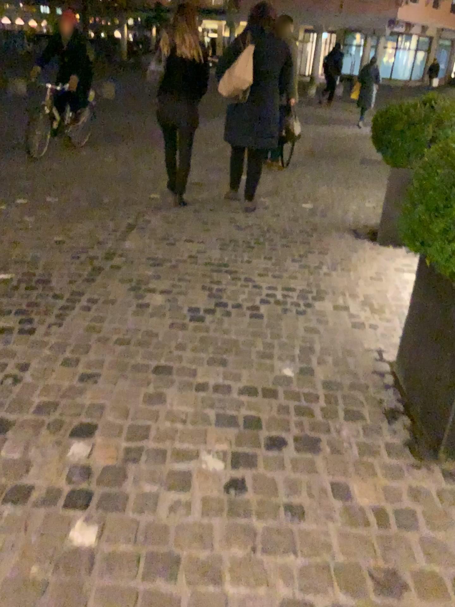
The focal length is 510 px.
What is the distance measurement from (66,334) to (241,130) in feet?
8.94

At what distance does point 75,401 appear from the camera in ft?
6.65

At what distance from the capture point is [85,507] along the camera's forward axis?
1.54 metres

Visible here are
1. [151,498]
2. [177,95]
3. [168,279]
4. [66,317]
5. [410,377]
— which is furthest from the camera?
[177,95]

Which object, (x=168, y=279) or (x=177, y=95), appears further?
(x=177, y=95)

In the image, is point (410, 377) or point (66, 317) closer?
point (410, 377)

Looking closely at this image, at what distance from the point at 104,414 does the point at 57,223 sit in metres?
2.62

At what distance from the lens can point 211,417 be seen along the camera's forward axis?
197 cm

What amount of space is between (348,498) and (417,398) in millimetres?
551

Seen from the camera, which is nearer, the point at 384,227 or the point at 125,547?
the point at 125,547

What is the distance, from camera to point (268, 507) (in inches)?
61.9

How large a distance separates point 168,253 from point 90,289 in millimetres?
797

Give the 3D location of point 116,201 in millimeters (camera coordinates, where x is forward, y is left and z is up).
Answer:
(4852, 1057, 912)

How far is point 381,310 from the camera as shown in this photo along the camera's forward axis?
9.72 feet

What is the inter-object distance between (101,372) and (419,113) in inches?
116

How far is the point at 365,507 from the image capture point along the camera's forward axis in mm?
1598

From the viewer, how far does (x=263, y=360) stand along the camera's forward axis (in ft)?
7.83

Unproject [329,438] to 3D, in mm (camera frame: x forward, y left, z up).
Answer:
(1888, -383, -528)

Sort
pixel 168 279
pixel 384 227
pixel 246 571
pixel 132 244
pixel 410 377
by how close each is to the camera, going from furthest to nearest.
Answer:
pixel 384 227
pixel 132 244
pixel 168 279
pixel 410 377
pixel 246 571

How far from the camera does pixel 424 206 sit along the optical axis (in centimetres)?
177

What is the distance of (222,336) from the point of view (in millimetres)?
2572

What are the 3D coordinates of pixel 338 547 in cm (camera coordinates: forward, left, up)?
(145, -32, -72)

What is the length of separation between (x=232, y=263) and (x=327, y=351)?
1.25 m
